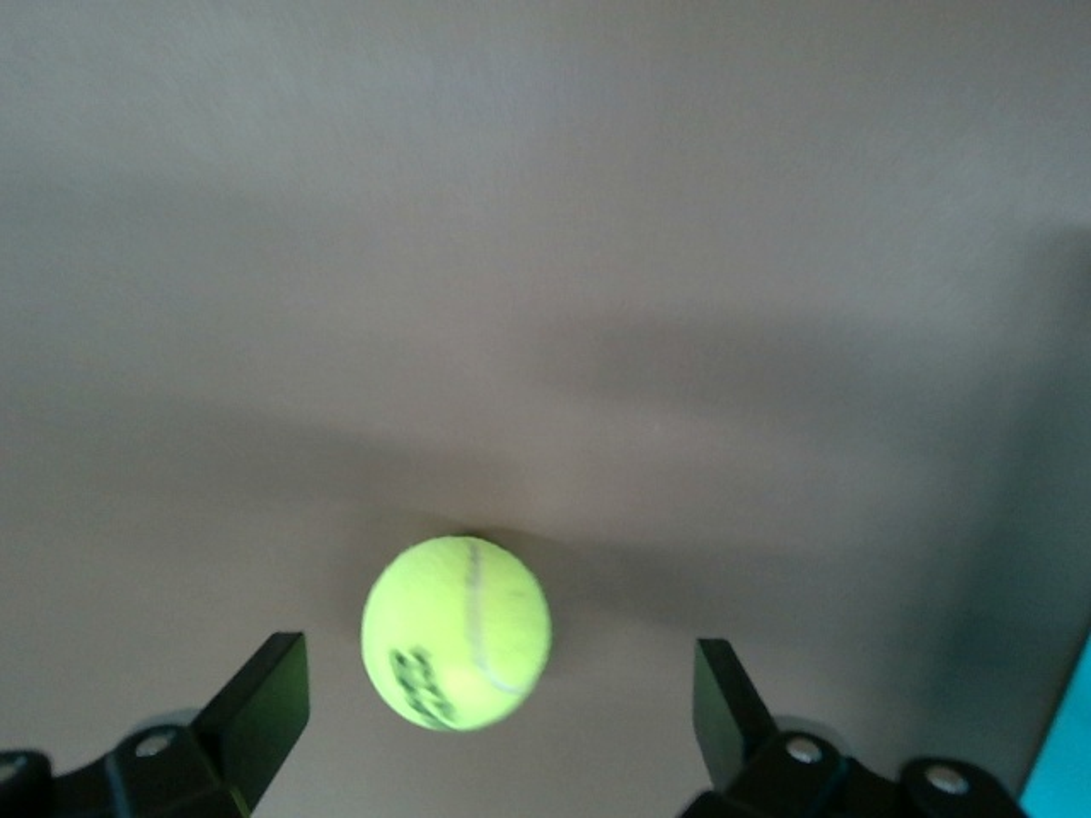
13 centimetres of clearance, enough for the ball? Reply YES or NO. YES.
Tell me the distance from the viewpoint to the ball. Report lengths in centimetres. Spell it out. Twenty-one centimetres.
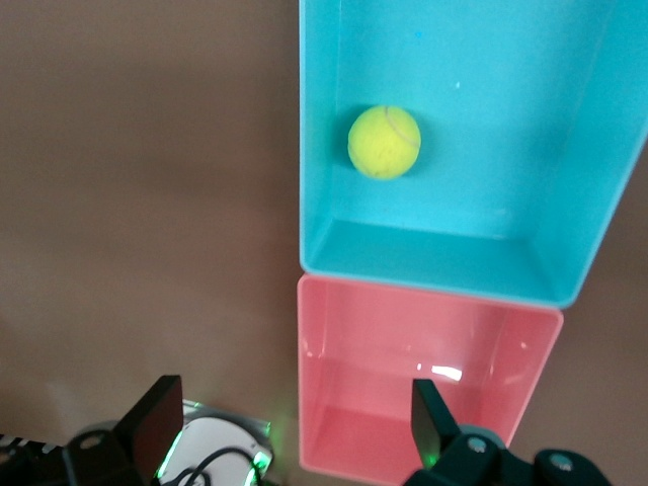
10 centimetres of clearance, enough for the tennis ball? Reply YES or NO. YES.
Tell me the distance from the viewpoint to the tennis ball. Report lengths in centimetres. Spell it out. Thirty-three centimetres.
